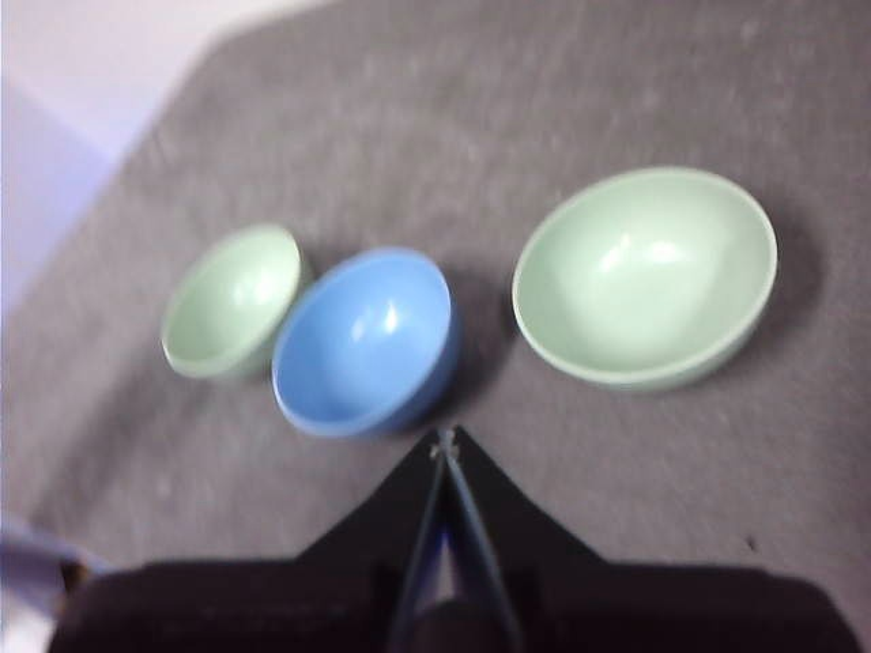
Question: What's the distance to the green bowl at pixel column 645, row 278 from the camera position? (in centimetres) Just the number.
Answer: 37.9

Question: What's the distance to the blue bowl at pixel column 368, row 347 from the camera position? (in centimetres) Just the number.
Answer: 45.5

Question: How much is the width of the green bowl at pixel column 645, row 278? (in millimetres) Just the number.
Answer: 135

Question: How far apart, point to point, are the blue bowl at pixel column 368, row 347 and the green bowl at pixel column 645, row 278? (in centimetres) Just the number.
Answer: 20.2

